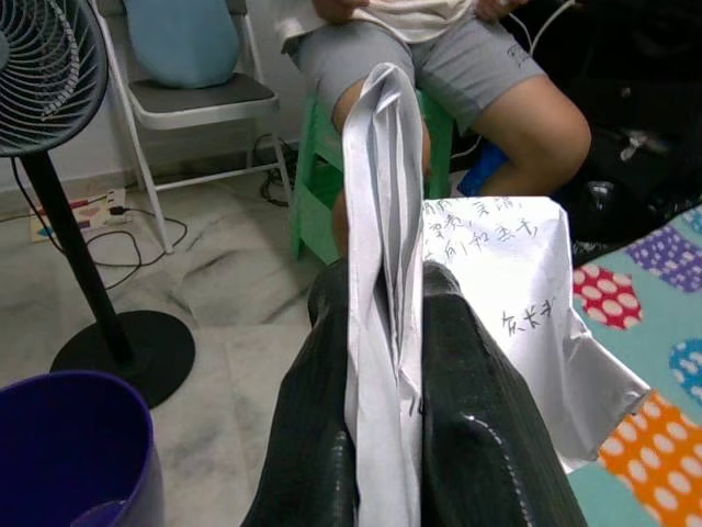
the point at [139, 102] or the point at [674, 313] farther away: the point at [139, 102]
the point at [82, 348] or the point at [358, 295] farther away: the point at [82, 348]
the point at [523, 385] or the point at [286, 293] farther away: the point at [286, 293]
